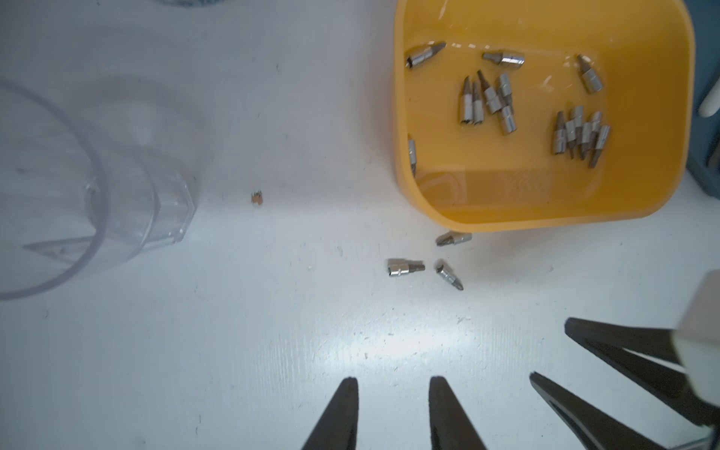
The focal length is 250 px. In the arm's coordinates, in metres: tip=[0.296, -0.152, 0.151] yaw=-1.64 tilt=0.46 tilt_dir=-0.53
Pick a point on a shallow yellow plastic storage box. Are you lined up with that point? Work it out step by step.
Shallow yellow plastic storage box: pixel (491, 182)
Spot straight below the gripper: (339, 285)
Gap right in the image ≈ 0.145 m
Gap up in the image ≈ 0.088 m
Image right, in the arm's axes = (cos(yaw), sin(yaw)) = (cos(-1.64), sin(-1.64)) = (-0.069, -0.998)
Image up, in the arm's axes = (-sin(yaw), cos(yaw)) = (0.998, -0.069)
Move = gap right × image right + gap up × image up = 0.145 × (-0.069, -0.998) + 0.088 × (0.998, -0.069) = (0.078, -0.151) m
New position = tip + move = (0.296, -0.152) + (0.078, -0.151) = (0.374, -0.303) m
Distance to move = √(0.078² + (-0.151)²) = 0.170 m
Lined up (within 0.02 m)? 0.170 ≥ 0.02, so no
